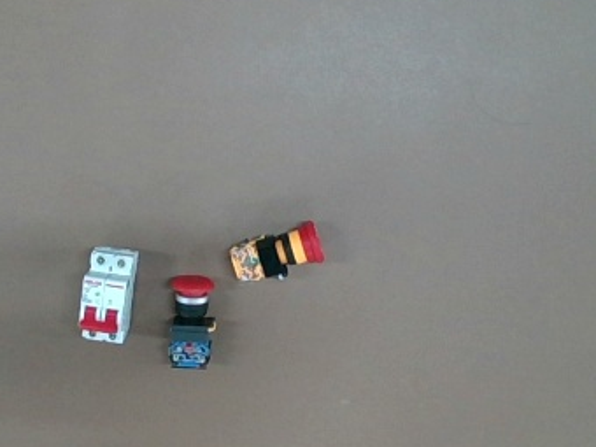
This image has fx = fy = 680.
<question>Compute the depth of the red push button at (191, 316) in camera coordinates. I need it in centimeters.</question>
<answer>I'd say 59.5 cm.</answer>
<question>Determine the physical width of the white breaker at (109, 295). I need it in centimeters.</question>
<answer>4.1 cm or so.</answer>
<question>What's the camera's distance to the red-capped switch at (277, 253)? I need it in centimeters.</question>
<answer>It's 58.3 cm away.</answer>
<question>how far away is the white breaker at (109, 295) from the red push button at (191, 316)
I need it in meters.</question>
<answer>approx 0.080 m</answer>
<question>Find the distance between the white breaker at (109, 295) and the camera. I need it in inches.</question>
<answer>The camera is 21.8 in from the white breaker at (109, 295).</answer>
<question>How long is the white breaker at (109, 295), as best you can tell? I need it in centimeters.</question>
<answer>I'd say 7.9 cm.</answer>
